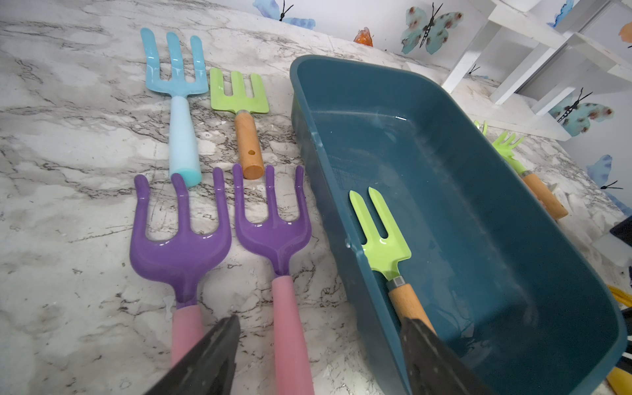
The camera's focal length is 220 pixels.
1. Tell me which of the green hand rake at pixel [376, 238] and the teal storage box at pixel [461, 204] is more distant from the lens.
The teal storage box.
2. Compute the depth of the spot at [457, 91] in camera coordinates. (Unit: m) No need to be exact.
0.49 meters.
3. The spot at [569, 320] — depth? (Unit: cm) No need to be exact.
21 centimeters.
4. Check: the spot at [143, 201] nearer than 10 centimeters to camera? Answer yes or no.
No.
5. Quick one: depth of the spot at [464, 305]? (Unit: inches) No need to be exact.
9 inches.
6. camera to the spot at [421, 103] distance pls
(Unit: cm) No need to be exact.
34 centimeters.
